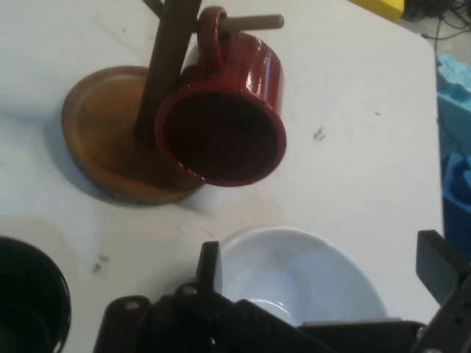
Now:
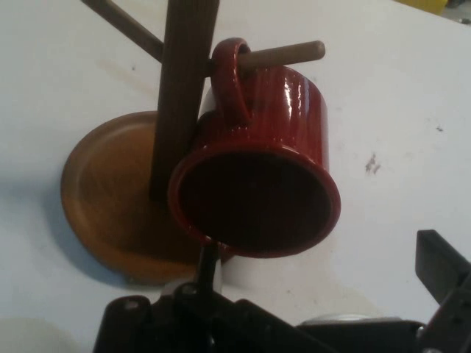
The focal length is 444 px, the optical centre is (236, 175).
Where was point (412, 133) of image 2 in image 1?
[354, 113]
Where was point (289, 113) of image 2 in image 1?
[255, 69]
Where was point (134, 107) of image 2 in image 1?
[123, 63]
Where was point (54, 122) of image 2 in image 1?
[54, 66]
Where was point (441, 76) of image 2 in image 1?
[385, 71]
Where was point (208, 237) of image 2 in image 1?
[180, 164]
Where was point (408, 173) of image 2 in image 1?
[346, 143]
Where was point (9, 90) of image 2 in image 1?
[16, 34]
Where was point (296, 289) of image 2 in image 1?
[247, 219]
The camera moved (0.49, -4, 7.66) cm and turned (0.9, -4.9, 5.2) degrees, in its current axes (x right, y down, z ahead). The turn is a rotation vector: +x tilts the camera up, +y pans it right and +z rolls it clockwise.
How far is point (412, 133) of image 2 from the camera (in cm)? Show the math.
In image 1: (354, 113)
Lens distortion: small
With the camera's turn undone = (354, 113) rotated by (-0.9, 4.9, -5.2) degrees = (389, 106)
Shift in y = 106 - 133 = -27 px
Pixels from centre = 106 - 175 = -69 px
Depth = (focal length * move down - pixels from centre * move ahead) / shift = (444 * (-4) - (-69) * 7.66) / (-27) = (-1776 - (-528.54)) / (-27) = -1247.46 / (-27) = 46.2 cm
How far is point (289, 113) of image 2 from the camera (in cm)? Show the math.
In image 1: (255, 69)
Lens distortion: small
With the camera's turn undone = (255, 69) rotated by (-0.9, 4.9, -5.2) degrees = (284, 73)
Shift in y = 73 - 113 = -40 px
Pixels from centre = 73 - 175 = -102 px
Depth = (focal length * move down - pixels from centre * move ahead) / shift = (444 * (-4) - (-102) * 7.66) / (-40) = (-1776 - (-781.32)) / (-40) = -994.68 / (-40) = 24.9 cm
